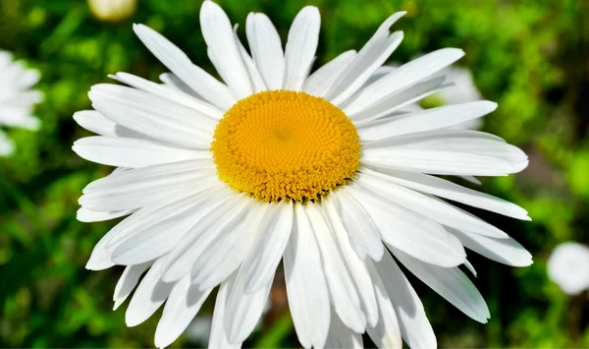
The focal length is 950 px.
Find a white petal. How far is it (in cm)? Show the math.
Position in the image: (455, 193)
Edge pixels: (377, 171), (526, 214)
Size in pixels = sqrt((526 - 377)^2 + (214 - 171)^2) = 155 px
Physical size ≈ 2.6 cm
Depth = focal length * physical size / size in pixels = 950 * 2.6 / 155 = 15.9 cm
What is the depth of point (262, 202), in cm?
16.3
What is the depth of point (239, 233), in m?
0.156
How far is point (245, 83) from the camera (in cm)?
18.0
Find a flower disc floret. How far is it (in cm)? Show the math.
Position in the image: (286, 145)
Edge pixels: (211, 145), (358, 147)
Size in pixels = sqrt((358 - 211)^2 + (147 - 145)^2) = 147 px
Physical size ≈ 2.6 cm
Depth = focal length * physical size / size in pixels = 950 * 2.6 / 147 = 16.8 cm
